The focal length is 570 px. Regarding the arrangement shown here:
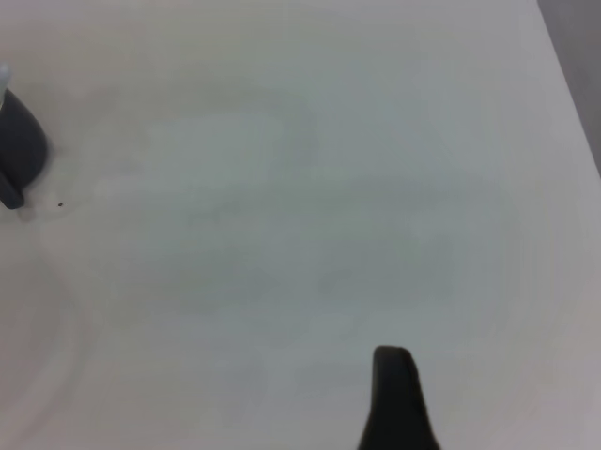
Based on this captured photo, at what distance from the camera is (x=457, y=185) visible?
0.552 metres

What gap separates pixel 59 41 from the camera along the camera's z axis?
2.150 ft

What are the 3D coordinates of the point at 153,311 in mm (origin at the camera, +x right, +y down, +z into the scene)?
(-122, 71, 493)

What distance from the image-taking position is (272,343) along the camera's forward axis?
1.565 feet

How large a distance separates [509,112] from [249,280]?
0.324 m

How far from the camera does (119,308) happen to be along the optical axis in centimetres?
49.4

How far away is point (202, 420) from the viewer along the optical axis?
0.447 metres

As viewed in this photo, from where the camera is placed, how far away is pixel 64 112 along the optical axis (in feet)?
1.979

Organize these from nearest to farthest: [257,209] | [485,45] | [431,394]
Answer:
[431,394] → [257,209] → [485,45]

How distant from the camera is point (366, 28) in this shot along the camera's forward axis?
65.9cm

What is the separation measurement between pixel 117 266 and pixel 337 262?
0.197 m

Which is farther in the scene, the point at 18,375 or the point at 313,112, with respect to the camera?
the point at 313,112

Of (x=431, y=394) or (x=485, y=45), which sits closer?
(x=431, y=394)

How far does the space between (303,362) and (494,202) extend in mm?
237

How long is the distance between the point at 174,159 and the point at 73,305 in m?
0.170

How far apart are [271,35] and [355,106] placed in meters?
0.140

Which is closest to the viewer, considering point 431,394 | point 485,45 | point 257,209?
point 431,394

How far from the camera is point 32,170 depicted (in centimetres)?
54.5

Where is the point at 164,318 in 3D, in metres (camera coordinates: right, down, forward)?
(-0.111, 0.076, 0.489)

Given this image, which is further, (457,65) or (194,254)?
(457,65)

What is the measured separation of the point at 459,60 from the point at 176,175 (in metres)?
0.334

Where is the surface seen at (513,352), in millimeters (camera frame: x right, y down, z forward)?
(178, 101, 471)

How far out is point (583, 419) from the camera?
1.458 ft
